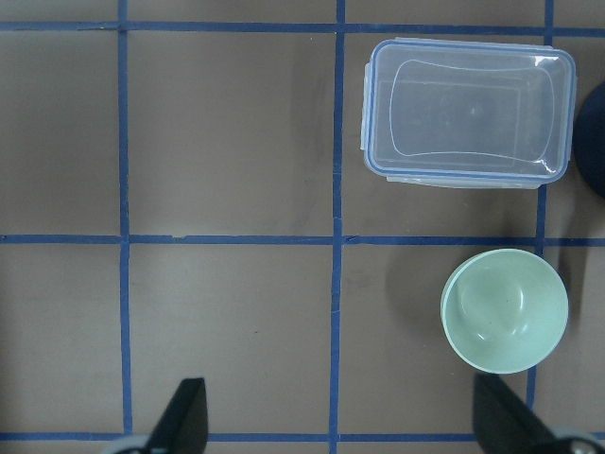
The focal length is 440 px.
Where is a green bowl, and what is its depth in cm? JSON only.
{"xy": [505, 309], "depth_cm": 51.4}
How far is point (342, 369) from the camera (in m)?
0.52
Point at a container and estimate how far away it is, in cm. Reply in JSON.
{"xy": [460, 113], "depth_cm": 43.6}
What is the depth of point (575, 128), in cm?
49.9
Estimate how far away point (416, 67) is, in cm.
42.8
